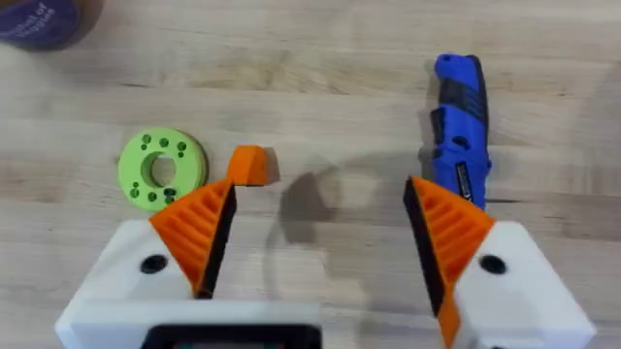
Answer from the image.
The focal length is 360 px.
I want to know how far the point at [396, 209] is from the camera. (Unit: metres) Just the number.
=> 0.374
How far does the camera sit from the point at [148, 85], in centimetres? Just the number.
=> 39.5
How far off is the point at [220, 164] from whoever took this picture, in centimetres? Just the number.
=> 38.5
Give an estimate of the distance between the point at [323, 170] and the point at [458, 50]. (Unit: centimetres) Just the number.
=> 19.3
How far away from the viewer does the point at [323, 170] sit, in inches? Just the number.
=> 15.0
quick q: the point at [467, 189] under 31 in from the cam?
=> yes
